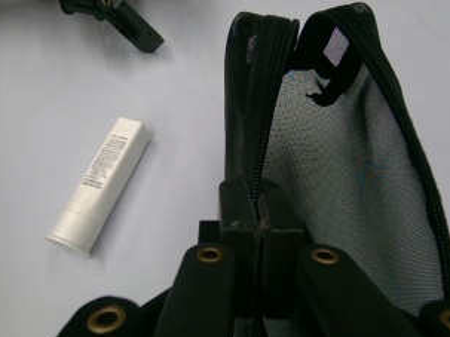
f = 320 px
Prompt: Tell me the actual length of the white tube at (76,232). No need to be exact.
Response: The physical length of the white tube at (76,232) comes to roughly 3 inches.

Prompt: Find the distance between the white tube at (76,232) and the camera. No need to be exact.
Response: The distance from the camera to the white tube at (76,232) comes out to 7 inches.

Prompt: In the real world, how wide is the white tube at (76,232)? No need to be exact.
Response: The white tube at (76,232) is approximately 1 inch in width.

